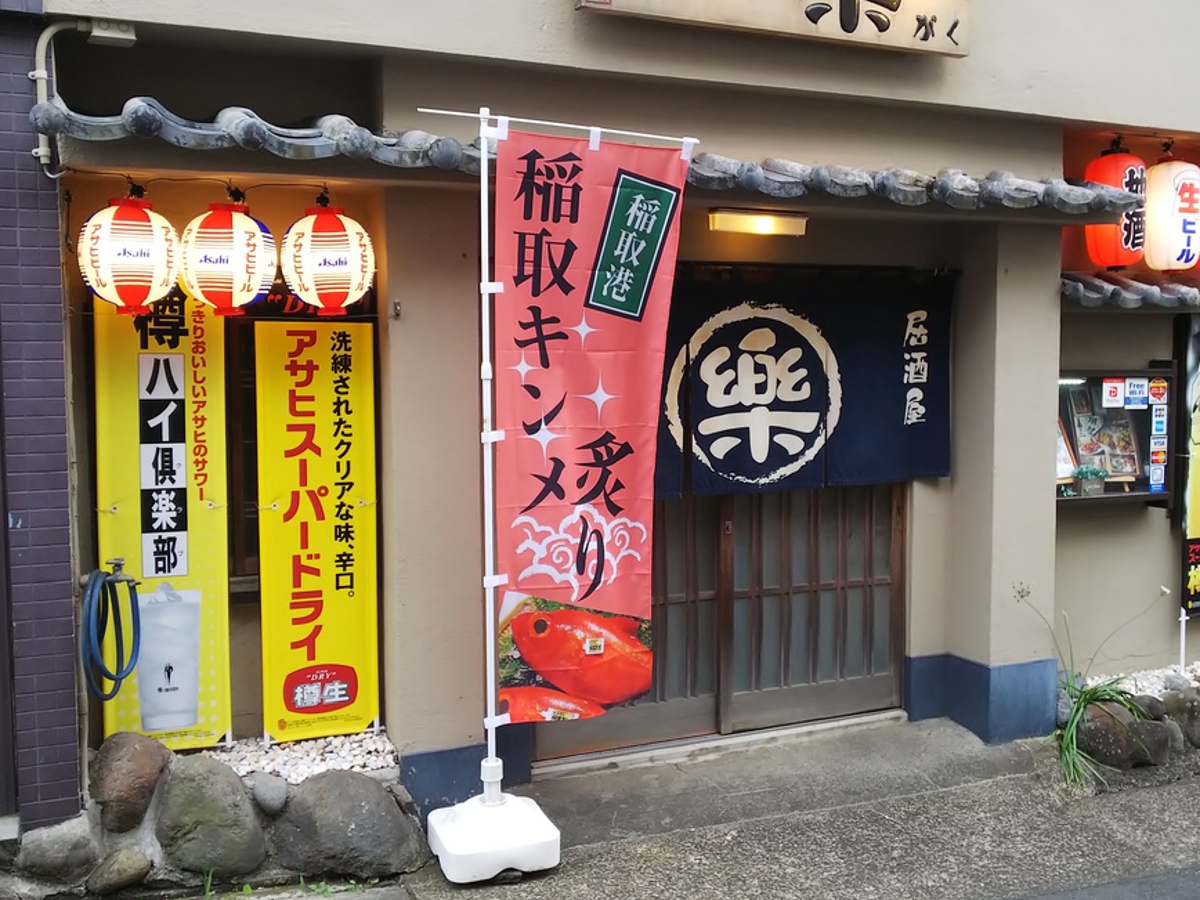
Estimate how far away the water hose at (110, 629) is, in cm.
320.0
